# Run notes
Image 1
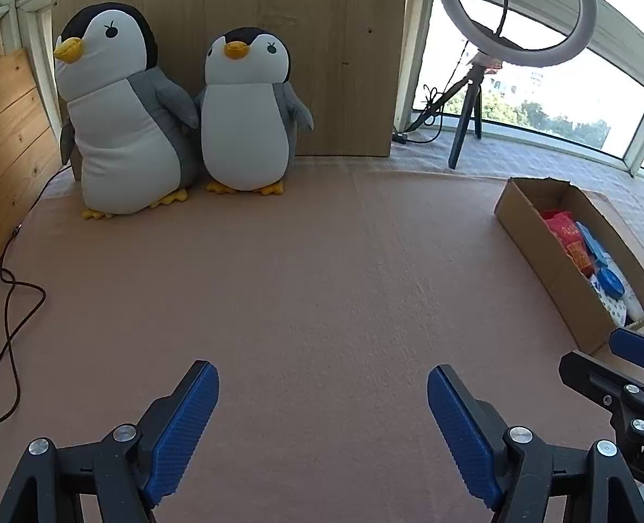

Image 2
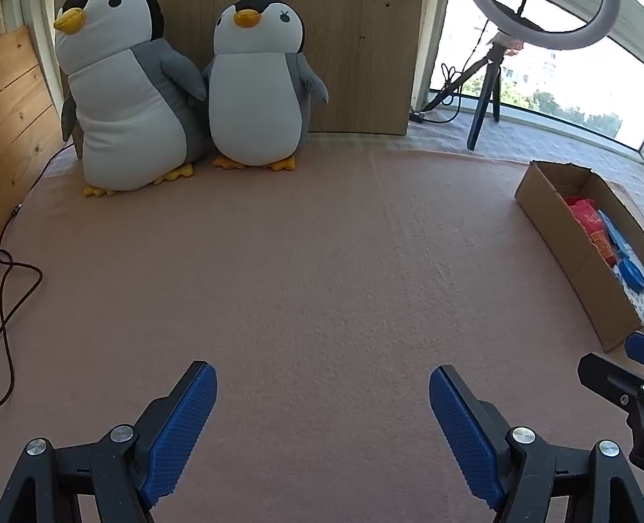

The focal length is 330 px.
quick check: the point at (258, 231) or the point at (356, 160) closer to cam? the point at (258, 231)
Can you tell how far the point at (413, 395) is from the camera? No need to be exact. 235 millimetres
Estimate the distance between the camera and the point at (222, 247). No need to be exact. 318 millimetres
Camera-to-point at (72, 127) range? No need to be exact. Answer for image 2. 331 millimetres
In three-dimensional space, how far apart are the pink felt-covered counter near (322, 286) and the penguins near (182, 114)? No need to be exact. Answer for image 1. 276 millimetres
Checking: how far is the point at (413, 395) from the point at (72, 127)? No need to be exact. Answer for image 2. 513 millimetres
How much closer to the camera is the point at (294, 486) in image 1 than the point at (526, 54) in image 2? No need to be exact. 307 millimetres
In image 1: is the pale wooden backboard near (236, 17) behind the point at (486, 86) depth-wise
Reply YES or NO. NO
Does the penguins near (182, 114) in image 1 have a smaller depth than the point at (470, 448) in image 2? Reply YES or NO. NO
